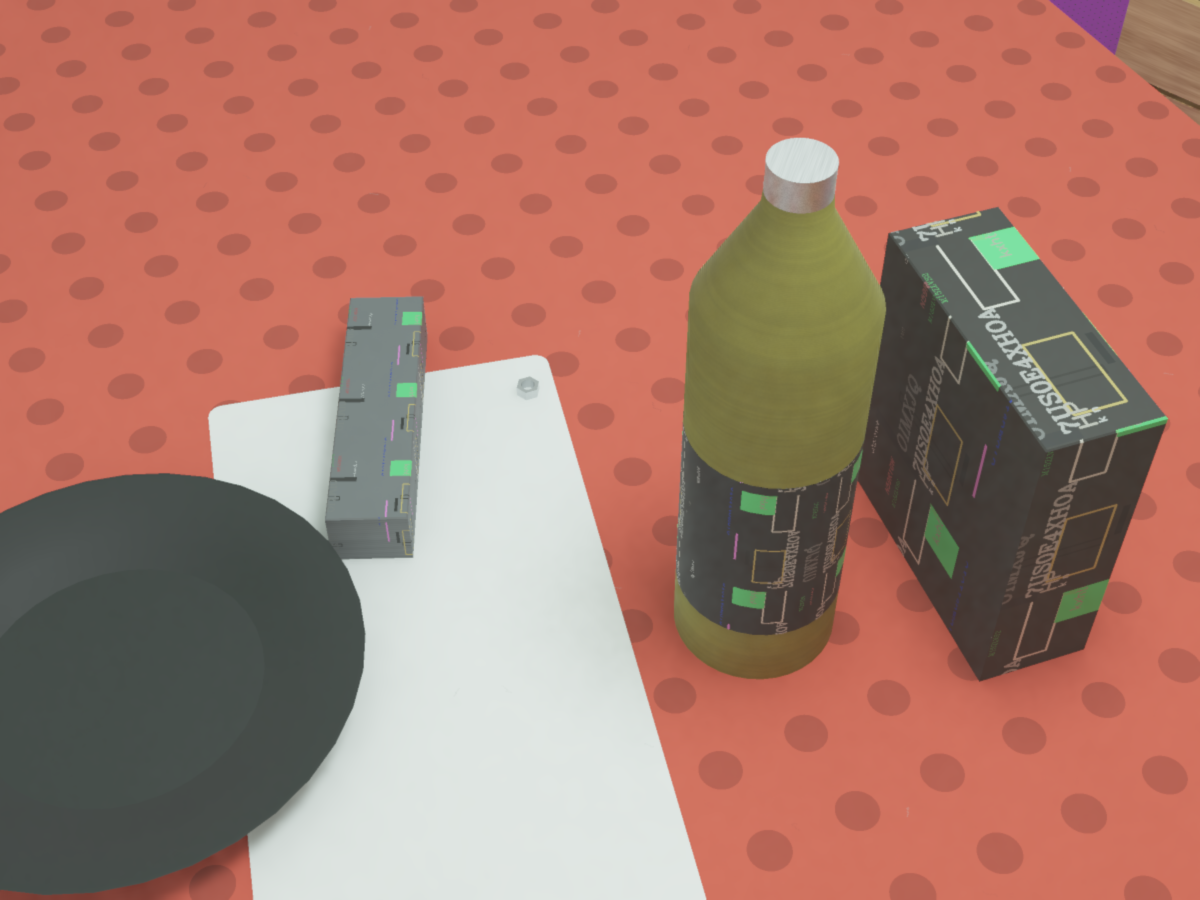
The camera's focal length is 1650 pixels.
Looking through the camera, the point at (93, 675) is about 0.878 m away.
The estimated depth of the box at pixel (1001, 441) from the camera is 0.783 m.
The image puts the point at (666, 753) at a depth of 0.850 m.
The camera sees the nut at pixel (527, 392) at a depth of 1.015 m.
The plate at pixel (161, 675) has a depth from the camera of 0.878 m.
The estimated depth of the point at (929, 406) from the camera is 0.851 m.
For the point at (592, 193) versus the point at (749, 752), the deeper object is the point at (592, 193).
